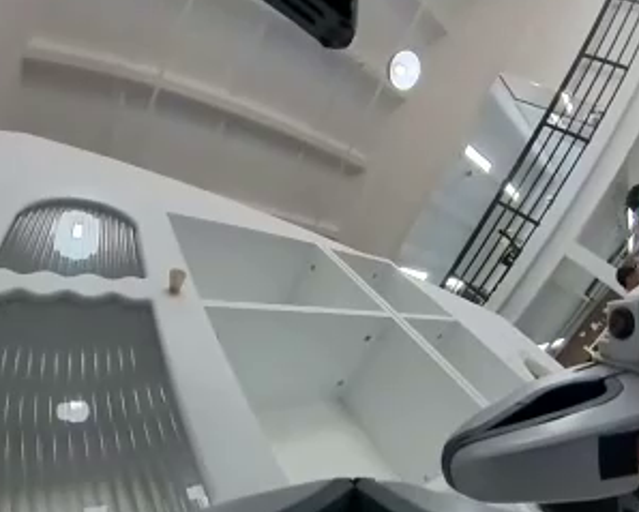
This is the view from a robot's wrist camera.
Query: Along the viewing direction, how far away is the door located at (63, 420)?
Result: 18 centimeters
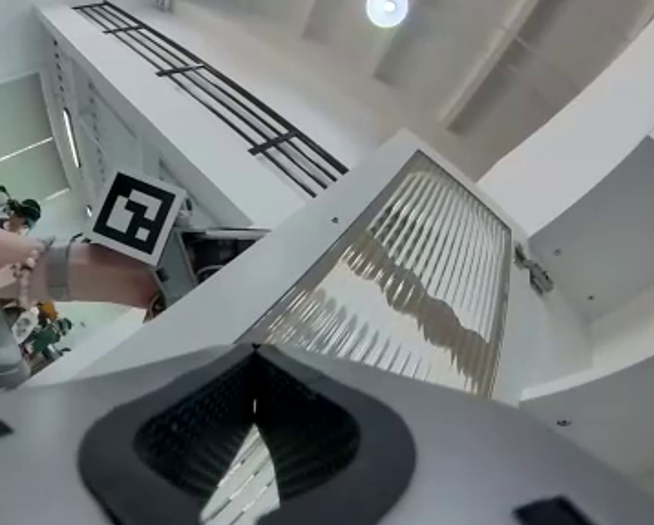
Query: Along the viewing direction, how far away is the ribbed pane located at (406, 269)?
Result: 29 centimeters
